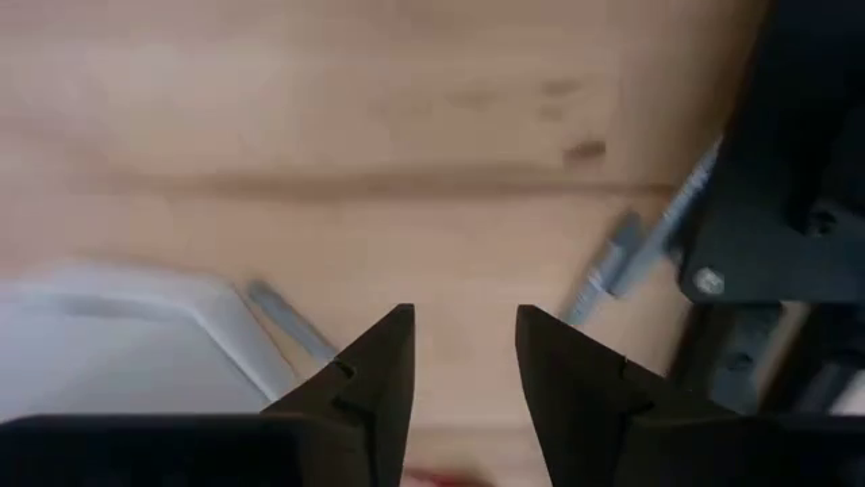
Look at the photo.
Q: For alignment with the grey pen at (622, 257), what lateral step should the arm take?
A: right: 6.6 centimetres
